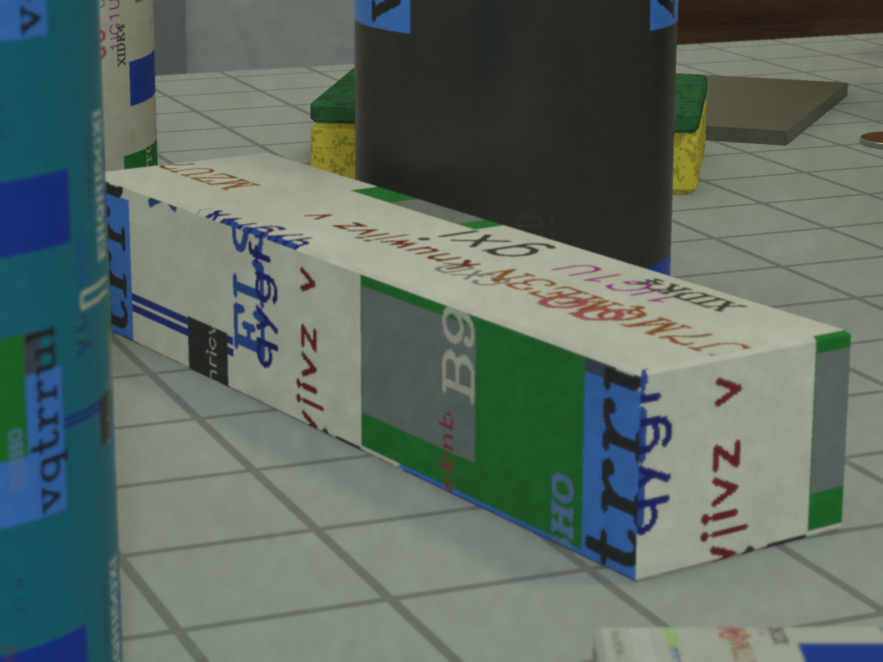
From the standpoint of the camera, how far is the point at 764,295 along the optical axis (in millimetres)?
560

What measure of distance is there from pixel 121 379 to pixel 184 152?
0.258m

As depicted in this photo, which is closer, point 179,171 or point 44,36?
point 44,36

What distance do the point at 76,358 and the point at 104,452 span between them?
1.6 centimetres

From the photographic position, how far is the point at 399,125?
20.37 inches

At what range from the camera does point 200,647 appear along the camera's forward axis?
35.0 centimetres

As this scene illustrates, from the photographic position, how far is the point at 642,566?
0.376 m

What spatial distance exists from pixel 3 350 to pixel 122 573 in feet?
0.366

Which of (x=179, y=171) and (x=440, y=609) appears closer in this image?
(x=440, y=609)

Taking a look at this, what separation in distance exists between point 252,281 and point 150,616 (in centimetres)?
11.8

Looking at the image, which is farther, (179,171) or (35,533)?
(179,171)

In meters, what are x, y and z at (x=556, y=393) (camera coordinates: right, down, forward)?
(0.019, 0.010, 0.386)

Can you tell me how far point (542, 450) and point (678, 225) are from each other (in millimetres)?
253

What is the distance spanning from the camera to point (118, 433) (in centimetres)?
45.3

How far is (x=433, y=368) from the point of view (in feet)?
1.366

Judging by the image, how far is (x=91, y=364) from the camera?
289 millimetres

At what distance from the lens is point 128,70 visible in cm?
55.6

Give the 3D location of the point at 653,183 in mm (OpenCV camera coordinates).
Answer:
(48, -33, 526)

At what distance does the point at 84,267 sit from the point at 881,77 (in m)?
0.647

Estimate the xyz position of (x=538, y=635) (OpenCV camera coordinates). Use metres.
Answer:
(0.015, 0.046, 0.355)

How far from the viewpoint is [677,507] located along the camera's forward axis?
1.238 feet

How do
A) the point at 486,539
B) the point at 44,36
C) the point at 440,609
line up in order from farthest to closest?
the point at 486,539 > the point at 440,609 > the point at 44,36

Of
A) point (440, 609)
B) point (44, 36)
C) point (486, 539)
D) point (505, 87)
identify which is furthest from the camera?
point (505, 87)
